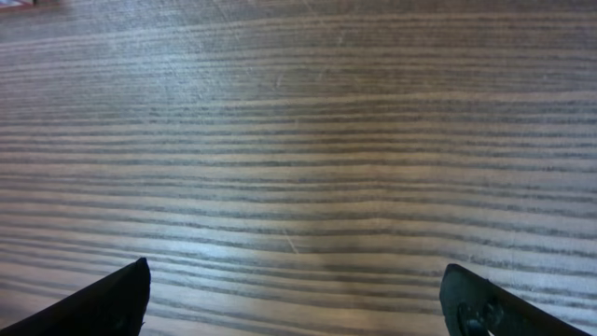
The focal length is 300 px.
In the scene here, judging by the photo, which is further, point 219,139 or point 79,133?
point 79,133

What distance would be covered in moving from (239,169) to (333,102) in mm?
57

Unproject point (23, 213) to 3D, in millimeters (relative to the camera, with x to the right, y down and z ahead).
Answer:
(-177, 30, 195)

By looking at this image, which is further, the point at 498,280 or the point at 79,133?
the point at 79,133

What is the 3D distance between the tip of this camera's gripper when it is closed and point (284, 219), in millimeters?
57

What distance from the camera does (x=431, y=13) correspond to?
0.118 m

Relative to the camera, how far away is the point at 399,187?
0.439 feet

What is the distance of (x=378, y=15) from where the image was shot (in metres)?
0.122

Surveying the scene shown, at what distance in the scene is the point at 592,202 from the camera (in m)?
0.117

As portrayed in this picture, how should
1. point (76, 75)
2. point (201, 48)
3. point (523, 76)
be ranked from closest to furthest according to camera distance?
point (523, 76) < point (201, 48) < point (76, 75)

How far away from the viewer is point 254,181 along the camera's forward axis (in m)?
0.151

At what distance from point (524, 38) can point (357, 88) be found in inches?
2.49

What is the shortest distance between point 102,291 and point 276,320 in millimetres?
112

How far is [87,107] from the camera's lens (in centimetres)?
16.7

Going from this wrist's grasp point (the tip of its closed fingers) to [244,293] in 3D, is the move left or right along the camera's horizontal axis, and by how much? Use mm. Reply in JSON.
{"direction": "left", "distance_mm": 28}

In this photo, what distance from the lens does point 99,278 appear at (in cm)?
19.1

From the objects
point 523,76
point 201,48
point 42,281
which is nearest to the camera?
point 523,76

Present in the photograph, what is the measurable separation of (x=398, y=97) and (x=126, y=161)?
14.5 centimetres

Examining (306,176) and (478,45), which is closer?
(478,45)

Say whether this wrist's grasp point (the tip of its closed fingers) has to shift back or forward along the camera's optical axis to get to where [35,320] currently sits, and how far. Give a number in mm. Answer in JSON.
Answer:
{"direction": "back", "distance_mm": 35}

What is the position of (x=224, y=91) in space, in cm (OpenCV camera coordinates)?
(-3.4, -3.6, 14.5)

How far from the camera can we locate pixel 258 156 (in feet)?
0.483

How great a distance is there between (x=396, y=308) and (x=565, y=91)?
0.115 m

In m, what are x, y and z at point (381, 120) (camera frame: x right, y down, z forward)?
(0.037, -0.020, 0.130)

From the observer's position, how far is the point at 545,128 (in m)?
0.116

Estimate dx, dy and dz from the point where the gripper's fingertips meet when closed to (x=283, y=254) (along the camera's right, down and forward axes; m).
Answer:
(-0.006, 0.010, 0.060)

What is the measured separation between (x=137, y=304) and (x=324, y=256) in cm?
8.6
